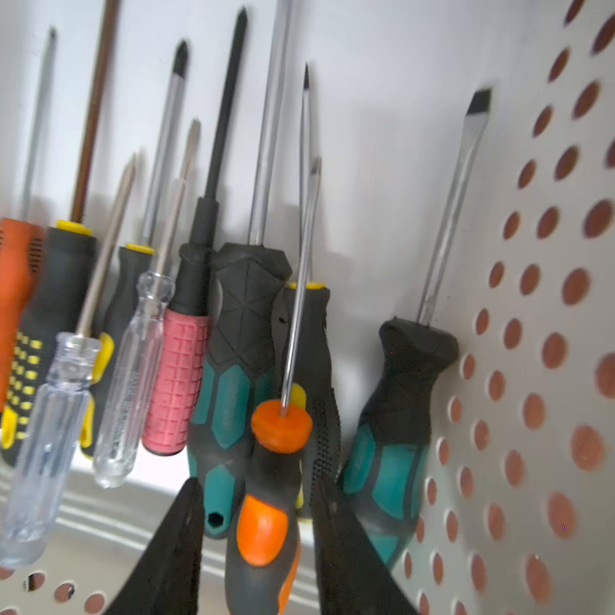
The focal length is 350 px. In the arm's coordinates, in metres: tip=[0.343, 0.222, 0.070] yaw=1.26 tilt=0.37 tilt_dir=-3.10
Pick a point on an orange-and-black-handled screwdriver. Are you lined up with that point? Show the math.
Orange-and-black-handled screwdriver: pixel (265, 543)
Spot straight below the gripper: (263, 459)
Error right in the picture ≈ 0.001 m
Error up in the picture ≈ -0.025 m
Picture right, in the arm's axes = (cos(yaw), sin(yaw)) = (cos(1.26), sin(1.26)) = (0.306, 0.952)
Picture up, in the arm's axes = (-sin(yaw), cos(yaw)) = (-0.952, 0.306)
Move = error right × picture right + error up × picture up = 0.001 × (0.306, 0.952) + (-0.025) × (-0.952, 0.306) = (0.024, -0.007) m
Target = tip + move = (0.343, 0.222) + (0.024, -0.007) = (0.367, 0.215) m
Distance to move = √(0.024² + (-0.007)²) = 0.025 m
Lined up (within 0.02 m)? 0.025 ≥ 0.02, so no
